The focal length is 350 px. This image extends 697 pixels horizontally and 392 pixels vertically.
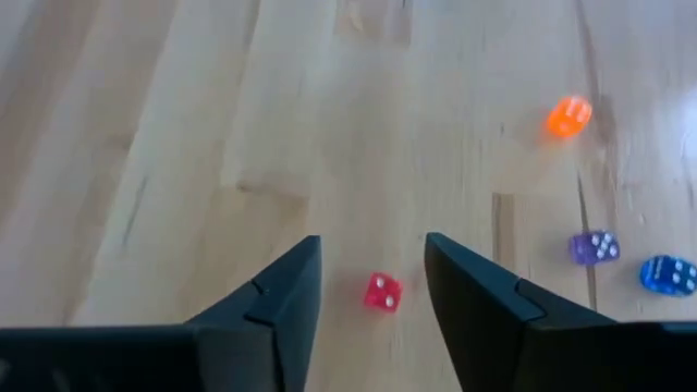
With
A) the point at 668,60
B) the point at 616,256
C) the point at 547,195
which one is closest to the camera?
the point at 616,256

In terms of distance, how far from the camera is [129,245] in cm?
15.8

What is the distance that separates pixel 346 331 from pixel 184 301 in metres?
0.071

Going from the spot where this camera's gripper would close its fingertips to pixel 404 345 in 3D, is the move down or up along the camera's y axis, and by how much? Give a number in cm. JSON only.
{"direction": "down", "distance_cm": 4.5}

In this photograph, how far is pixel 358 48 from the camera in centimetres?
19.4

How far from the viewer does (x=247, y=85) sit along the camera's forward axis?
18.5 centimetres

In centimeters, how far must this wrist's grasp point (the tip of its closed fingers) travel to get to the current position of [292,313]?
4.5

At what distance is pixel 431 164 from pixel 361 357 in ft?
0.308

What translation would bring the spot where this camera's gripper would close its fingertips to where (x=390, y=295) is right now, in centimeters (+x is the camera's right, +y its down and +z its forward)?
(0.7, 2.3, 3.6)

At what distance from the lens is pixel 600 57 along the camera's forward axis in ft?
0.648

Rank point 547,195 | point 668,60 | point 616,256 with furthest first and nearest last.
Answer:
point 668,60
point 547,195
point 616,256

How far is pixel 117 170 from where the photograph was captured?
169mm

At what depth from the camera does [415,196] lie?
0.555ft

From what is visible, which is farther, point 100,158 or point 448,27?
point 448,27

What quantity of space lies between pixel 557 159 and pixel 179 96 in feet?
0.641

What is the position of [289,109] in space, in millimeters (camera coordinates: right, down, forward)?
(-30, -44, 181)

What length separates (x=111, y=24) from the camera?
19.4 centimetres

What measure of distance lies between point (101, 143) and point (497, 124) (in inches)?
7.82

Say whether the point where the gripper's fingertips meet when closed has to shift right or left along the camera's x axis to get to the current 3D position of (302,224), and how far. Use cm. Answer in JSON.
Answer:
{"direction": "left", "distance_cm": 3.1}

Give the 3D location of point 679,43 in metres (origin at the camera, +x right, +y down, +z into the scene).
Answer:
(0.191, -0.087, 0.202)

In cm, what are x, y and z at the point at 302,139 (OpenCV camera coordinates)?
(-2.2, -2.7, 17.6)

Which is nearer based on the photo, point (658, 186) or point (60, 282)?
point (60, 282)

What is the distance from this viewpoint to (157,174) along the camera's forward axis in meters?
0.168

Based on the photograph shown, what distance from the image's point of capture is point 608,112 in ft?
0.612

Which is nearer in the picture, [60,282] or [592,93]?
[60,282]

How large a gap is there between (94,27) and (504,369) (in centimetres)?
24.6

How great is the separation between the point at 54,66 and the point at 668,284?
1.025ft
